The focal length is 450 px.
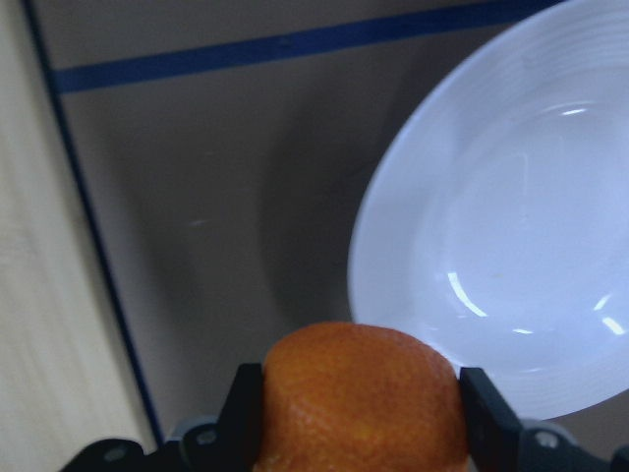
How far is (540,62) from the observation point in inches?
7.22

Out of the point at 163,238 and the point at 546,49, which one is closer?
the point at 546,49

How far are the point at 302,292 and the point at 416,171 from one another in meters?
0.084

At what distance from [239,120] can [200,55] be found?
1.16 inches

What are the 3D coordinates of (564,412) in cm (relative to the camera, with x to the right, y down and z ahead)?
(13.5, 9.7, 24.8)

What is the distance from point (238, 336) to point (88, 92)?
13.6 centimetres

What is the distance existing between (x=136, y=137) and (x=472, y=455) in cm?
17.2

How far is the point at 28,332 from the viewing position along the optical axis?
0.726ft

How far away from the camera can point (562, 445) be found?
0.104m

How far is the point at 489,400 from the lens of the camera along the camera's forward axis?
12.9 cm

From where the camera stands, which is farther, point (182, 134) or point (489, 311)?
point (489, 311)

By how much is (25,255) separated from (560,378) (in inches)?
10.97

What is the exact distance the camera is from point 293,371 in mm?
137

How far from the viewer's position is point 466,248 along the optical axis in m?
0.229

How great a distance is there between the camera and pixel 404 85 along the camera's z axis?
200 millimetres

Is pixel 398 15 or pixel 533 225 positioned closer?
pixel 398 15

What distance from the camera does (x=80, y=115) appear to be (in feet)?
0.606

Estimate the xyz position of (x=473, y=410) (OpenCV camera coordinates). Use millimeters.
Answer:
(47, 53, 138)

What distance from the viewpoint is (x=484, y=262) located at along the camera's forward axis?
0.233 m

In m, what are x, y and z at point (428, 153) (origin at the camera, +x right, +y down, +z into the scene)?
(0.049, -0.037, 0.204)

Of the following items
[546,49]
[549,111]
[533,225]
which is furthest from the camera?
[533,225]

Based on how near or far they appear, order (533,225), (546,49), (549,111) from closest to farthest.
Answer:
(546,49) < (549,111) < (533,225)

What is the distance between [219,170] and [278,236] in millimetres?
42
